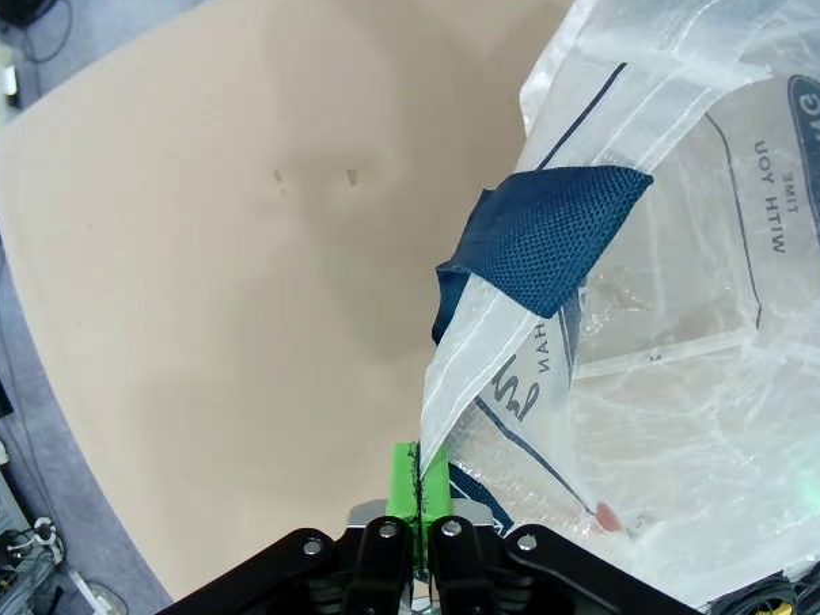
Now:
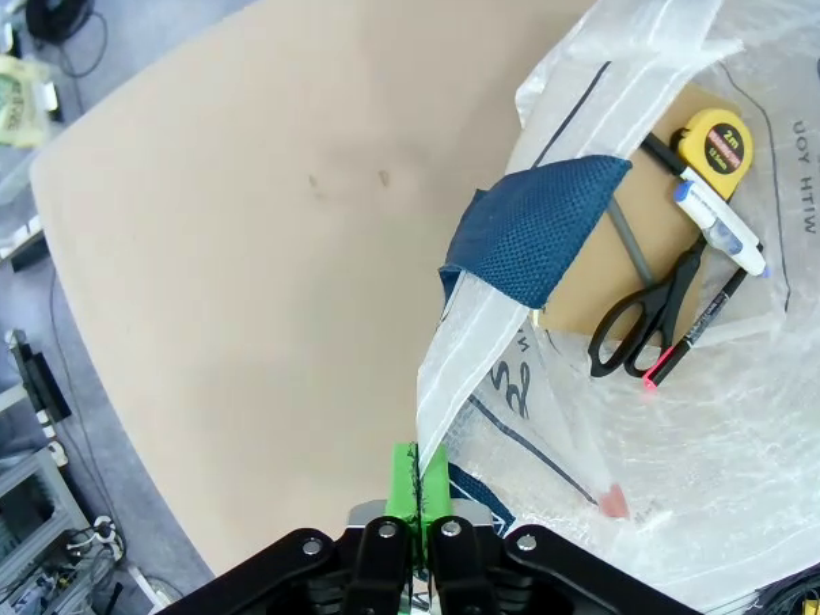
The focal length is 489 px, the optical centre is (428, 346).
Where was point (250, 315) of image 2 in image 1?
[205, 317]
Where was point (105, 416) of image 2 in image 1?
[47, 415]
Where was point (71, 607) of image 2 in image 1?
[12, 610]
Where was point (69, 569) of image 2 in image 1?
[10, 571]
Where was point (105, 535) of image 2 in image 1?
[45, 537]
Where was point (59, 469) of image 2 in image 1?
[0, 467]
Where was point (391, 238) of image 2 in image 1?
[356, 242]
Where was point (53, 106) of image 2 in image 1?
[12, 91]
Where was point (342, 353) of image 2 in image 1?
[300, 360]
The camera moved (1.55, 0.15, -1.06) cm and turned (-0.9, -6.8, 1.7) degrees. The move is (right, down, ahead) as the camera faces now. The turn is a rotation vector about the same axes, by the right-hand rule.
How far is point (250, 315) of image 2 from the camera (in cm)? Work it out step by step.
In image 1: (205, 317)
Lens distortion: too large to triangulate
Depth by eye ≈ 41.4 cm
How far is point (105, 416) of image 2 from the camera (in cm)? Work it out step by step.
In image 1: (47, 415)
Lens distortion: too large to triangulate
Depth by eye ≈ 167.8 cm
